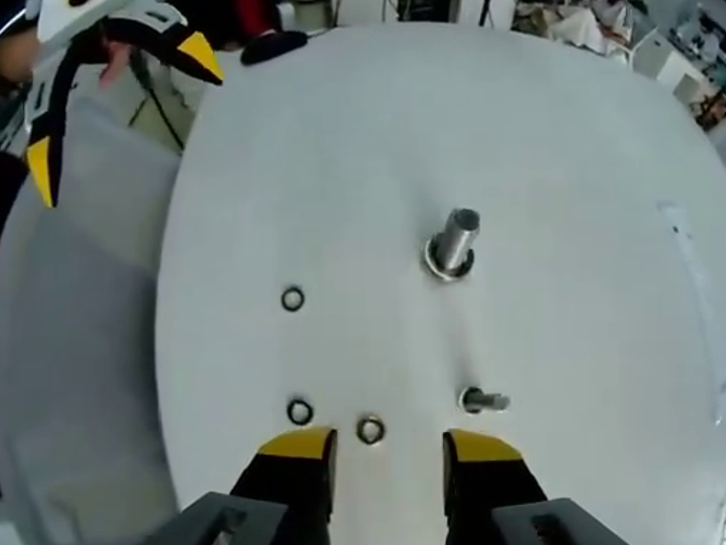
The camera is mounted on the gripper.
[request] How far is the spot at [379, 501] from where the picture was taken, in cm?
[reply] 15.8 cm
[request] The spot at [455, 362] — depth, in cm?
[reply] 19.2 cm
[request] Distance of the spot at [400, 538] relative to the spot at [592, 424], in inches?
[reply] 6.6 in
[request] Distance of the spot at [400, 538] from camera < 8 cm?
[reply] No
